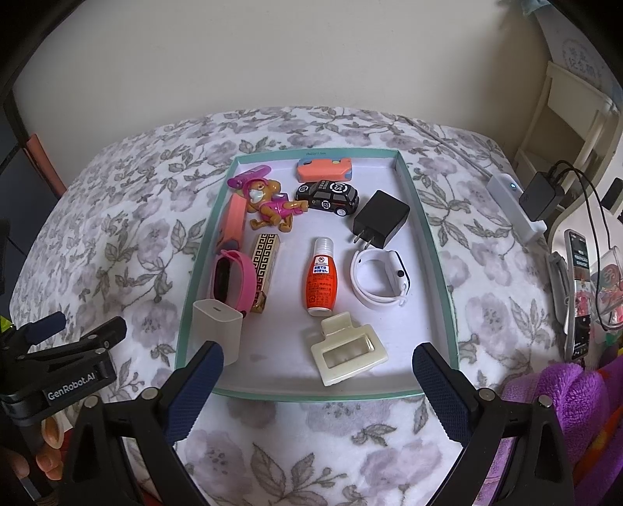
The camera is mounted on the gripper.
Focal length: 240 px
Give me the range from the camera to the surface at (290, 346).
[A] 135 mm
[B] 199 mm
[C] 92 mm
[B]
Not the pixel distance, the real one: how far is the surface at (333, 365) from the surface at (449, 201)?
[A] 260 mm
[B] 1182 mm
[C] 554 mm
[A]
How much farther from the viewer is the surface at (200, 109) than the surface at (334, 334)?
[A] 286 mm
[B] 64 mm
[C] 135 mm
[A]
